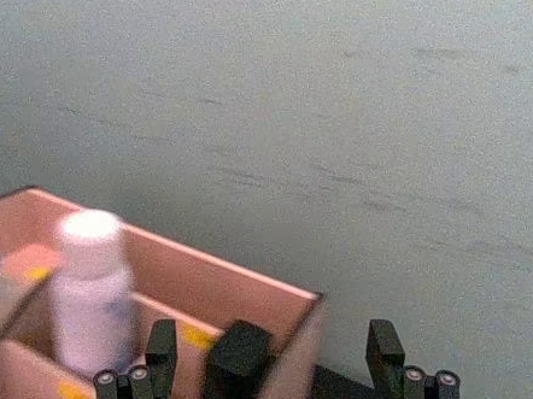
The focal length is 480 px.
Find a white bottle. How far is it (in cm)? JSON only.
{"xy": [91, 287], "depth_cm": 26.0}
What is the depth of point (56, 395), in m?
0.279
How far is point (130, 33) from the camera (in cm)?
42.7
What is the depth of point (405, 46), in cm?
32.7
